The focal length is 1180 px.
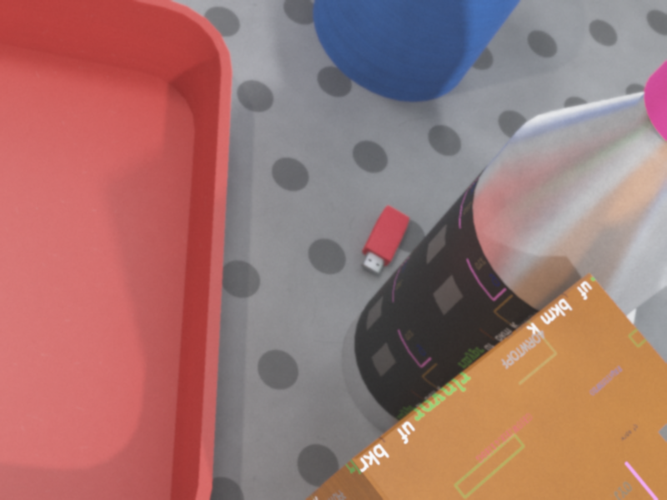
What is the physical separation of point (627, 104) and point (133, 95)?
22.8 centimetres

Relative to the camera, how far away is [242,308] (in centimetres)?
45.7

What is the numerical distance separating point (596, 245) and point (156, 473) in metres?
0.18

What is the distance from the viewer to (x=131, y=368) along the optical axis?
42.7 cm

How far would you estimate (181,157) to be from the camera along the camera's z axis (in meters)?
0.47

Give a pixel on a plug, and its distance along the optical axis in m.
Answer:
[384, 239], 0.486 m

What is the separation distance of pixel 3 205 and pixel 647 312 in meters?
0.28

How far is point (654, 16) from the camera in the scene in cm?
61.6

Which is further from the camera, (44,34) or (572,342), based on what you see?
(44,34)

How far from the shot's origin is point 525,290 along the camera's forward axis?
1.145 ft

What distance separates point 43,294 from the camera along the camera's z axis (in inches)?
16.88

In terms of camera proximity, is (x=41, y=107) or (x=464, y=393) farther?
(x=41, y=107)

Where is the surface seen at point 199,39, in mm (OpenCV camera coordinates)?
(-52, -82, 458)

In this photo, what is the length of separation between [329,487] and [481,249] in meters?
0.10

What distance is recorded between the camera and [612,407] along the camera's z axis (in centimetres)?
30.4

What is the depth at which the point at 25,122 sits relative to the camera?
45.9cm

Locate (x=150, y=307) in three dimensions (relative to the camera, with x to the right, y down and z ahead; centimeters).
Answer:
(-6.8, 2.2, 44.1)
